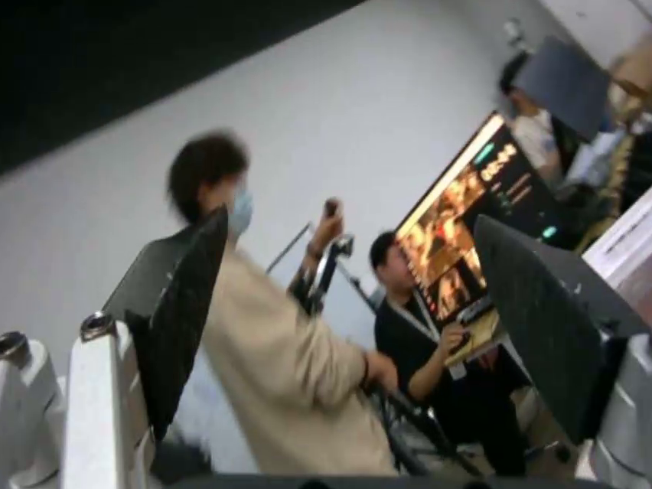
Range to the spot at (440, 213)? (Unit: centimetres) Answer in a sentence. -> The spot at (440, 213) appears at a camera distance of 138.8cm.
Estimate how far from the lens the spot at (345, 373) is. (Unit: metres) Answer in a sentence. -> From where the picture was taken, the spot at (345, 373) is about 0.933m away.
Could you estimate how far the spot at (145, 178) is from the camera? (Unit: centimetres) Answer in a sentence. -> The range from the camera to the spot at (145, 178) is 252.5cm.
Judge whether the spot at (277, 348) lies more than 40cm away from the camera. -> yep
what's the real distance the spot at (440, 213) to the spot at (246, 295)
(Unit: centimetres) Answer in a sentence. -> The distance from the spot at (440, 213) to the spot at (246, 295) is 79.7cm.
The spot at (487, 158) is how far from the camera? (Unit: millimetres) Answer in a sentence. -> The spot at (487, 158) lies at roughly 1218mm from the camera.
